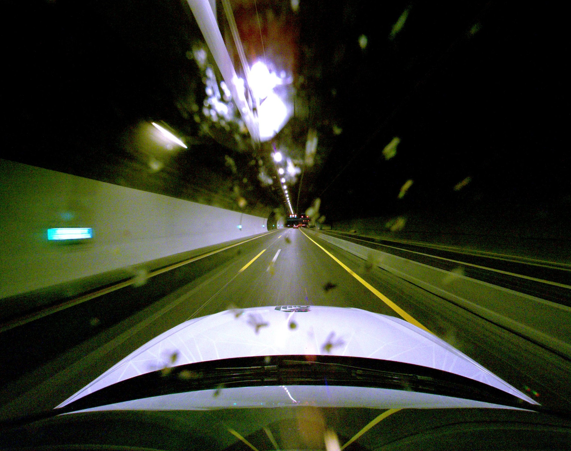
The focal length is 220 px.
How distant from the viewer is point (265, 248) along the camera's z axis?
1424 cm

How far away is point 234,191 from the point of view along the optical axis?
19535 mm

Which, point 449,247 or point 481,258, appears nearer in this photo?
point 481,258

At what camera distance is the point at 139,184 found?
8.79 metres

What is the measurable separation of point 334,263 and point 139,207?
8364 millimetres

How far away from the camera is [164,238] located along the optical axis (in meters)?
11.0

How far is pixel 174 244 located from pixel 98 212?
4635 millimetres

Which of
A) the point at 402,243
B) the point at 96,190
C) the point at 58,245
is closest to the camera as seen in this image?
the point at 58,245

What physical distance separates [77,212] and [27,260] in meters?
1.77

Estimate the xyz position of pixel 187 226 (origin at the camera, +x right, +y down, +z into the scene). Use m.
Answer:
(-6.02, 0.07, 13.41)

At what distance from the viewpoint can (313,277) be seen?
624 cm

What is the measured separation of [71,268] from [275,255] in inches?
281

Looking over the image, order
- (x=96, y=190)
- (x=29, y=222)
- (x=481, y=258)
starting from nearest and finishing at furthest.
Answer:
1. (x=29, y=222)
2. (x=96, y=190)
3. (x=481, y=258)

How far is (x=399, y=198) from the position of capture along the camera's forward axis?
1964 cm

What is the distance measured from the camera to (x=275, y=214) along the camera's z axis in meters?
64.6

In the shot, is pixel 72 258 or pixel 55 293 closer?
pixel 55 293

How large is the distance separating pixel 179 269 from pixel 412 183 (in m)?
17.0

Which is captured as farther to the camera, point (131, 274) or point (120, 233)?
point (120, 233)

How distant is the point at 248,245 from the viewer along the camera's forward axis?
1632 centimetres

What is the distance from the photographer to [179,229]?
12.4m

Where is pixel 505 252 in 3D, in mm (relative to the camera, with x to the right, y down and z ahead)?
(9757, 1193, 9388)

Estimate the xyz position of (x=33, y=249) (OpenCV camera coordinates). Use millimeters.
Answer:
(-6259, 578, 5488)

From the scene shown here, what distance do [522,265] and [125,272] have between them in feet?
43.5
